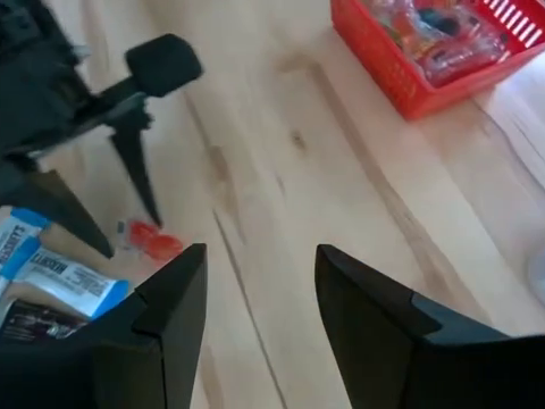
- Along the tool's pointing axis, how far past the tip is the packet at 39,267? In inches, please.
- 5.2 inches
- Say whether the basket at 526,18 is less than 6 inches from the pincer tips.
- no
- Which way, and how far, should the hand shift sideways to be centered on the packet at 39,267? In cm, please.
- left 14.9 centimeters
